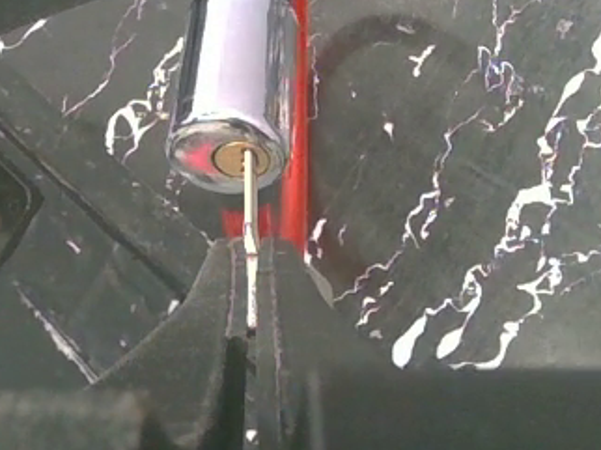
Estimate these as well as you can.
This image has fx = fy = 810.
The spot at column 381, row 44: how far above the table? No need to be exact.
Approximately 0 mm

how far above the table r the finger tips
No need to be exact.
Approximately 219 mm

